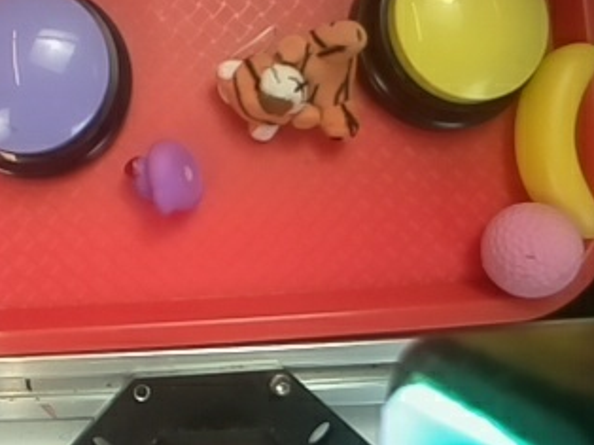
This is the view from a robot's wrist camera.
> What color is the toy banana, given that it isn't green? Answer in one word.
Yellow
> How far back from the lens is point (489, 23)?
approximately 275 millimetres
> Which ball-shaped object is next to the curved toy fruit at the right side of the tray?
The pink dimpled ball is next to the toy banana.
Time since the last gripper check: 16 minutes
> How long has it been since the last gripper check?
It has been 16 minutes since the last gripper check.
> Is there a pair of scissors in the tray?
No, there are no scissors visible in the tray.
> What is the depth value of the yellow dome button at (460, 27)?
approximately 271 millimetres
